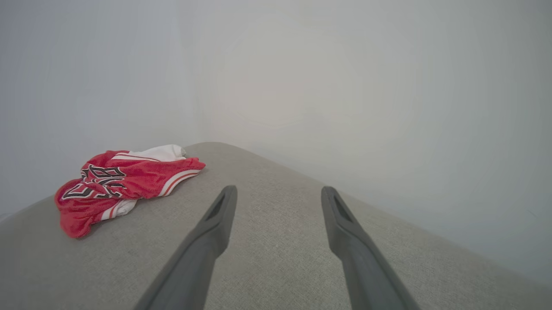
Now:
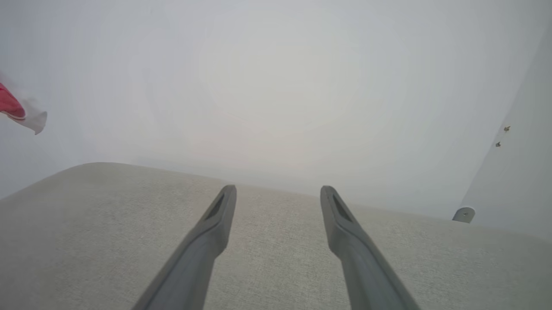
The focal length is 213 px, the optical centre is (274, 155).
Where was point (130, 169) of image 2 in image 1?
[251, 155]
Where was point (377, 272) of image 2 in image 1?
on the gripper
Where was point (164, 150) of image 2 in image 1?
[277, 139]
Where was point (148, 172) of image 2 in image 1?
[269, 163]
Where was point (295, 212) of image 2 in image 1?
[457, 274]
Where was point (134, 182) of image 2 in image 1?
[258, 171]
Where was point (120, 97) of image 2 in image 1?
[250, 80]
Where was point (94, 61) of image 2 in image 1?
[235, 43]
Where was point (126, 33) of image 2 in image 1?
[273, 17]
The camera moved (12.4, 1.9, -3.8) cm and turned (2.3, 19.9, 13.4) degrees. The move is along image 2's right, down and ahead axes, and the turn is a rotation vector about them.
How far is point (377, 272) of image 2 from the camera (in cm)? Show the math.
In image 1: it moves with the camera, so can't triangulate
Estimated depth: about 6.3 cm
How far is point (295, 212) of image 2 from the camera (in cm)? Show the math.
In image 1: (457, 274)
Lens distortion: too large to triangulate
Estimated depth: about 35.3 cm
